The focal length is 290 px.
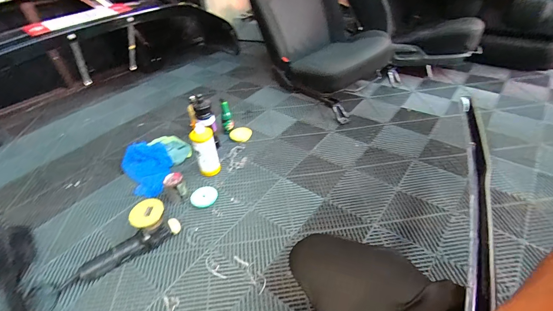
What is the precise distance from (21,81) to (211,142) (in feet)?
4.277

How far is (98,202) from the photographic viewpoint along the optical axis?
3.663ft

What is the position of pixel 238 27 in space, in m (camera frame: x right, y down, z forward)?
(-0.290, -0.975, 2.176)

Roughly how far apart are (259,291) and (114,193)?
2.380 ft

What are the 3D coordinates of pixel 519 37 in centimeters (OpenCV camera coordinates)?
(131.7, -64.3, 154.9)

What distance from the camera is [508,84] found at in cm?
157.6

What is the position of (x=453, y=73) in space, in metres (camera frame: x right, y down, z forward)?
(0.995, -0.462, 1.609)

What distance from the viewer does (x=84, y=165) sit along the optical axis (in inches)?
51.62

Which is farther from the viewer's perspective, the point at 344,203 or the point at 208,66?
the point at 208,66

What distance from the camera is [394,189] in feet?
3.536

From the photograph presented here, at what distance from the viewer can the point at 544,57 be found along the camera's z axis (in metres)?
1.639

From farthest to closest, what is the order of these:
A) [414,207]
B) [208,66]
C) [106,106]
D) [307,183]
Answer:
[208,66], [106,106], [307,183], [414,207]

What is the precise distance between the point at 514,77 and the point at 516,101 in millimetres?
286

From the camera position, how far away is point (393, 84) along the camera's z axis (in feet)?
5.040

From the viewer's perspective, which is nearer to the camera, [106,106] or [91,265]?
[91,265]

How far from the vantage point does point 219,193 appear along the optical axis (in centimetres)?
111.6

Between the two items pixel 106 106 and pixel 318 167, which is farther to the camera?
pixel 106 106

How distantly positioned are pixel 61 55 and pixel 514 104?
2.491 m

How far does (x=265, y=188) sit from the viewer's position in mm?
1125

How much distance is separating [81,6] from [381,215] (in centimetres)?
194.4

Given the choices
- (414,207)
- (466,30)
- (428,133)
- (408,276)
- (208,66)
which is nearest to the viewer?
(408,276)

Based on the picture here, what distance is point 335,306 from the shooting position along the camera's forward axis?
20.14 inches

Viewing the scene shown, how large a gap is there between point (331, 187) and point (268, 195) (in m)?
0.248
